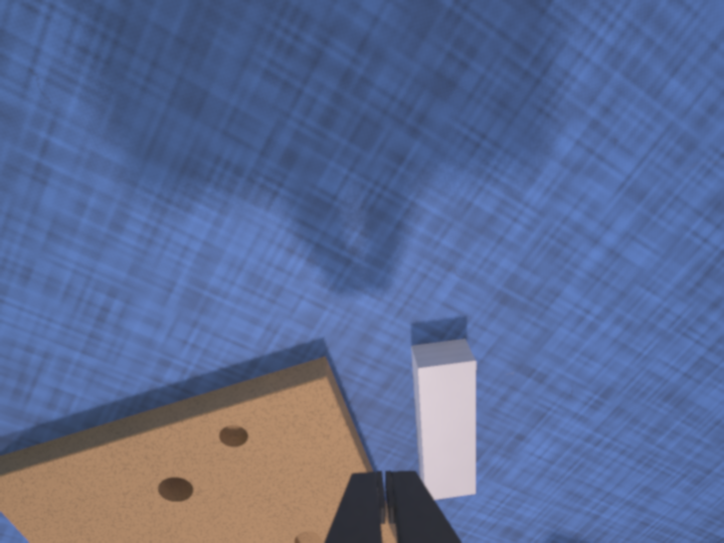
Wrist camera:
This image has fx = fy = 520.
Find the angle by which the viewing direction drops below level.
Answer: about 64°
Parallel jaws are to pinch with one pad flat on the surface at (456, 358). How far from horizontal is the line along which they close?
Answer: about 2°
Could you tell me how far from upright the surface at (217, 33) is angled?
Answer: about 90°
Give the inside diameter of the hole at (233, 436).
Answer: about 1.1 cm
